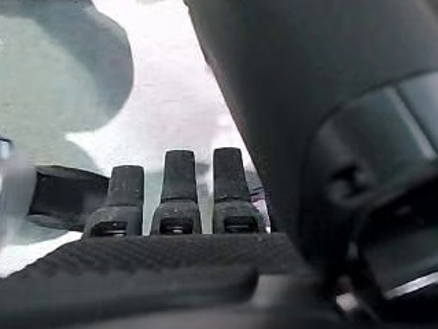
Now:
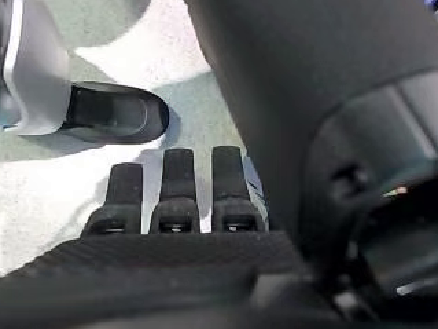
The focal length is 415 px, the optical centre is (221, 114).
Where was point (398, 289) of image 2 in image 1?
on the gripper
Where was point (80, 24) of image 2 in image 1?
[53, 105]
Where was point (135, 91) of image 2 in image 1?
[101, 180]
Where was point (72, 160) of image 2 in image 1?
[29, 241]
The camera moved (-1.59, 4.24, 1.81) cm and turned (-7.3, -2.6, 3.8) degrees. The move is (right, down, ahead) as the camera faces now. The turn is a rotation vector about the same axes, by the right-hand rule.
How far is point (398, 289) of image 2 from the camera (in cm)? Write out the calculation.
In image 1: it moves with the camera, so can't triangulate
Estimated depth ≈ 5.3 cm
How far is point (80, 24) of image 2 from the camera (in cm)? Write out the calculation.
In image 1: (53, 105)
Lens distortion: small
With the camera's turn undone = (53, 105) rotated by (7.3, 2.6, -3.8) degrees = (71, 63)
Shift in y = 63 - 24 = 39 px
Pixels from centre = 63 - 114 = -51 px
Depth = (focal length * move down - pixels from centre * move ahead) / shift = (415 * 4.24 - (-51) * 1.81) / 39 = (1759.6 - (-92.31)) / 39 = 1851.91 / 39 = 47.5 cm
